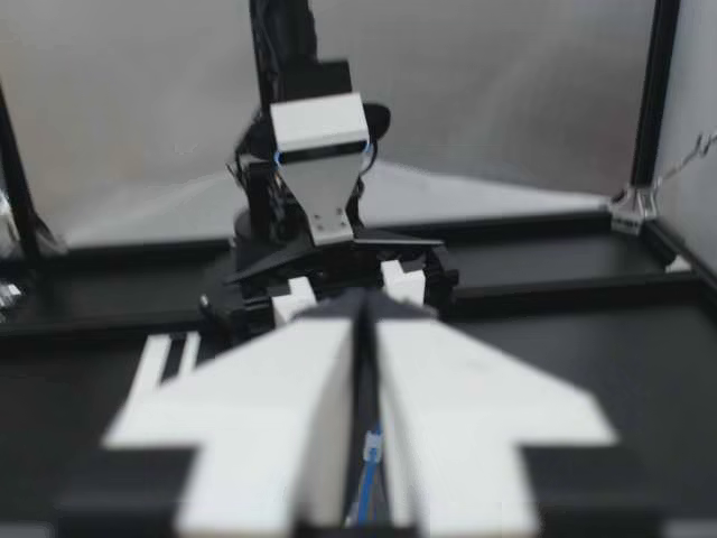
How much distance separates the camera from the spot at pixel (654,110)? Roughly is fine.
Approximately 86 cm.
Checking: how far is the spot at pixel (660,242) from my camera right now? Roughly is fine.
About 79 cm from the camera.
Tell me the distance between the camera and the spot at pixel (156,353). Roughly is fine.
Depth: 64 cm.
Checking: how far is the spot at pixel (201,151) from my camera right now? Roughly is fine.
Close to 93 cm.
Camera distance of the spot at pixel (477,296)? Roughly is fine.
69 cm.
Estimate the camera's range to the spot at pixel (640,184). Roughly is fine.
Roughly 91 cm from the viewpoint.
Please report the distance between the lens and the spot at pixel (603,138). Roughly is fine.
That's 101 cm.
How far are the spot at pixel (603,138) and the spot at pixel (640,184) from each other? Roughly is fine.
Looks like 13 cm.
